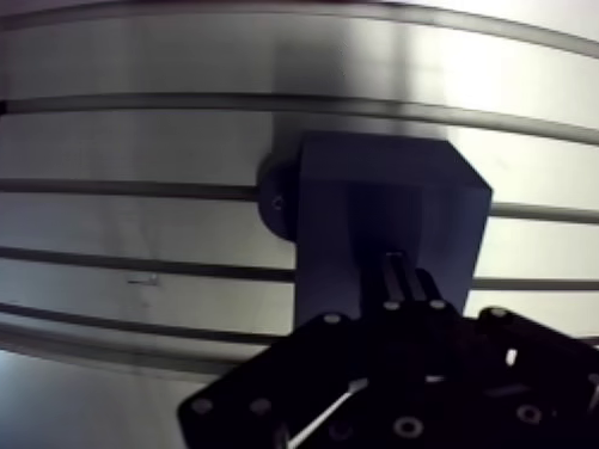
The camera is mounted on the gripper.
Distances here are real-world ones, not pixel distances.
Can you measure point column 580, row 179 to point column 582, row 163? A rough figure will do.
Answer: 1 cm
is point column 582, row 163 closer than 33 cm to the camera
A: Yes
B: No
Answer: A
Point column 108, row 338 is how far from point column 103, row 428?
A: 9 cm
B: 19 cm
Answer: A
